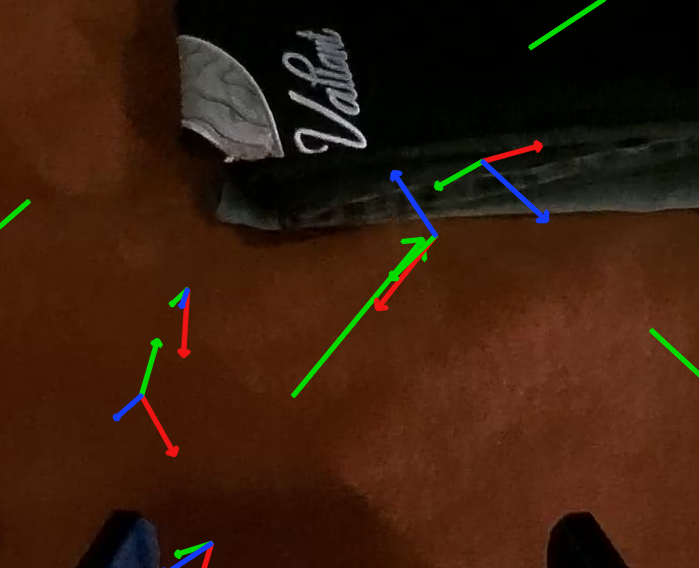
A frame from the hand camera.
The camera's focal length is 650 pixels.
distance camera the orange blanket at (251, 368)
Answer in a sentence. The range from the camera to the orange blanket at (251, 368) is 332 millimetres.
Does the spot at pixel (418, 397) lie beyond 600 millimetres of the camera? no
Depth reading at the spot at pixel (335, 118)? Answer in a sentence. Measured from the camera, the spot at pixel (335, 118) is 329 millimetres away.
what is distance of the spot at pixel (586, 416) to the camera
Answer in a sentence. The distance from the camera to the spot at pixel (586, 416) is 329 millimetres.
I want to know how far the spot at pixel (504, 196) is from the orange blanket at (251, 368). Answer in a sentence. The 3D distance between the spot at pixel (504, 196) and the orange blanket at (251, 368) comes to 177 millimetres.
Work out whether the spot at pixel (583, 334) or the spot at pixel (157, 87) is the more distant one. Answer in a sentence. Of the spot at pixel (583, 334) and the spot at pixel (157, 87), the one sitting further away is the spot at pixel (157, 87).
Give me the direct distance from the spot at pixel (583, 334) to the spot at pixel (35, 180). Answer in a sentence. The distance from the spot at pixel (583, 334) to the spot at pixel (35, 180) is 354 millimetres.
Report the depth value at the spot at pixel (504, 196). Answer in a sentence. The distance from the camera to the spot at pixel (504, 196) comes out to 376 millimetres.
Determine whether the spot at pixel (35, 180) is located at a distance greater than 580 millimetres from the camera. no
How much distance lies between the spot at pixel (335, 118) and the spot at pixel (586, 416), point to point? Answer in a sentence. As the crow flies, the spot at pixel (335, 118) to the spot at pixel (586, 416) is 206 millimetres.
